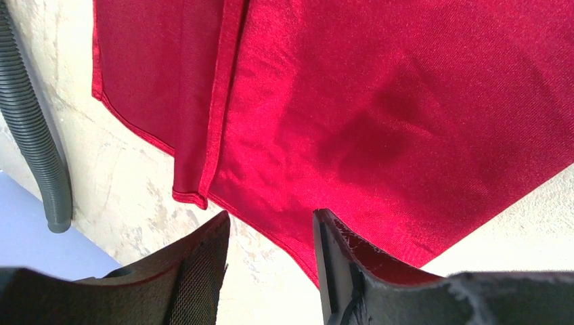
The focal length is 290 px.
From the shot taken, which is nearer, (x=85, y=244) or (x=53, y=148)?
(x=53, y=148)

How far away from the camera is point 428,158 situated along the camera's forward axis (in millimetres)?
140

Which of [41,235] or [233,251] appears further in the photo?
[41,235]

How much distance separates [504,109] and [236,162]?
0.480 ft

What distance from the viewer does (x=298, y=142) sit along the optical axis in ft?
0.54

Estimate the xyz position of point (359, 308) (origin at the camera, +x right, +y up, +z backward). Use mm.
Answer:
(15, -32, -65)

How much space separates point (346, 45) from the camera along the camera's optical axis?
129 mm

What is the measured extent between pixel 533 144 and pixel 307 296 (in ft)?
0.63

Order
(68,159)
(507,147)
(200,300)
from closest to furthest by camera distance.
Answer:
(200,300), (507,147), (68,159)

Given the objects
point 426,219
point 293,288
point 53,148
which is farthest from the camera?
point 53,148

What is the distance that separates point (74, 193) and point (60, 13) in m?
0.21

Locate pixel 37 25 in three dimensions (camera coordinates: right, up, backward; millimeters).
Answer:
(-182, 101, -207)

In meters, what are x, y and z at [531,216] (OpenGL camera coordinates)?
(0.112, -0.024, -0.134)

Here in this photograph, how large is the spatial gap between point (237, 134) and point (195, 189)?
0.07 metres

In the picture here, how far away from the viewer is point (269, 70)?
5.93 inches

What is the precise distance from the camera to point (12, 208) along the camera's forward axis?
404 mm

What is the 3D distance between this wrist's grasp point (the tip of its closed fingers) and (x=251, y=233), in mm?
90

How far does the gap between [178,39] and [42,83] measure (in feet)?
0.54

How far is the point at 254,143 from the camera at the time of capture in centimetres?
17.9

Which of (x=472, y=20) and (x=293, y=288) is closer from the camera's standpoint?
(x=472, y=20)

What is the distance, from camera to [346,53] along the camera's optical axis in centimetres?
13.1

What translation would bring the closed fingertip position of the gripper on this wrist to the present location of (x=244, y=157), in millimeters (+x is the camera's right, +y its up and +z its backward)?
(-23, 30, -40)

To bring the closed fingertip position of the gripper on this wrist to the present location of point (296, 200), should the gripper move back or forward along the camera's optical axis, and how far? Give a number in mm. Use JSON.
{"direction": "forward", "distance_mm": 41}

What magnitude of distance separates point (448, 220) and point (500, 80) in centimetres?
7.4

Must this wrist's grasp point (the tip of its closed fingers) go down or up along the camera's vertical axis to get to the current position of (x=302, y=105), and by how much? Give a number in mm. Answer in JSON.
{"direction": "up", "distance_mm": 57}

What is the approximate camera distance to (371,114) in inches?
5.53

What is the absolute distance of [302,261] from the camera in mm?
218
